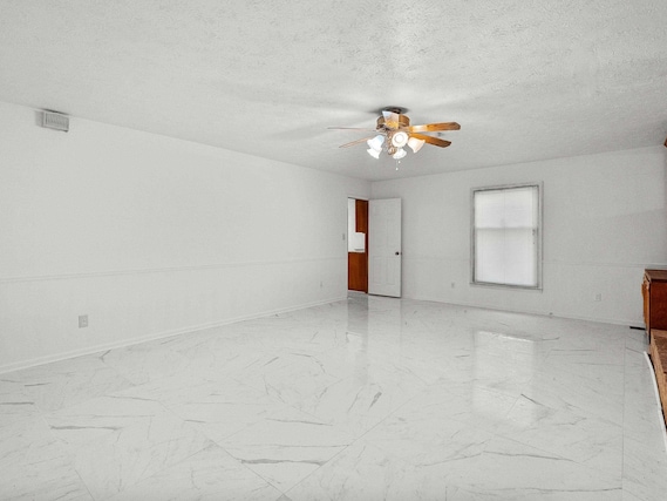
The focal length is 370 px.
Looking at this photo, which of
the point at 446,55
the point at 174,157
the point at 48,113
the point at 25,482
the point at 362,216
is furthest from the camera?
the point at 362,216

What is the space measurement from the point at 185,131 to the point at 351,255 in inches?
198

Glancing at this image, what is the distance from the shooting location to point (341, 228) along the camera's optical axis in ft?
23.7

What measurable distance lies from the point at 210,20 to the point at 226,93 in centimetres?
107

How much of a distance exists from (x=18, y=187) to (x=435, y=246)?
20.1 ft

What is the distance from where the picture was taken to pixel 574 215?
5.65m

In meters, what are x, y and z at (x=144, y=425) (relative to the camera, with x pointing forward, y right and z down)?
(2.39, -1.23, 1.13)

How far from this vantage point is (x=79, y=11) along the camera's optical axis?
2043mm

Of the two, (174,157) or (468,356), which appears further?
(174,157)

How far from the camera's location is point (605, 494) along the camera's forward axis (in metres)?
1.79

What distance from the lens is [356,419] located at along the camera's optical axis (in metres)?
2.50

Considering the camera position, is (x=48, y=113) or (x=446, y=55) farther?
(x=48, y=113)

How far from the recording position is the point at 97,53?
2496mm

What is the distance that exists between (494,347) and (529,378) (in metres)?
0.91

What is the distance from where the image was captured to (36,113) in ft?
11.5

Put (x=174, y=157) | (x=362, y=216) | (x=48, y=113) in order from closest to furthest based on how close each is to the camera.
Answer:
(x=48, y=113) → (x=174, y=157) → (x=362, y=216)

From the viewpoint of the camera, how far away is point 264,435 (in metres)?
2.28

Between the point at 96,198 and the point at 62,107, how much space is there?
3.00 ft

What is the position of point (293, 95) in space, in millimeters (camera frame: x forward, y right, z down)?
(3219, -346, -1345)

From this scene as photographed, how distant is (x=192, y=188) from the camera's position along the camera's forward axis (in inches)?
188

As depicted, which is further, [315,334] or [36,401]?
[315,334]

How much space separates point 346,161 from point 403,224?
87.0 inches

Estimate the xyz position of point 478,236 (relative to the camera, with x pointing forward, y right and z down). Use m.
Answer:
(6.57, 2.56, -0.25)
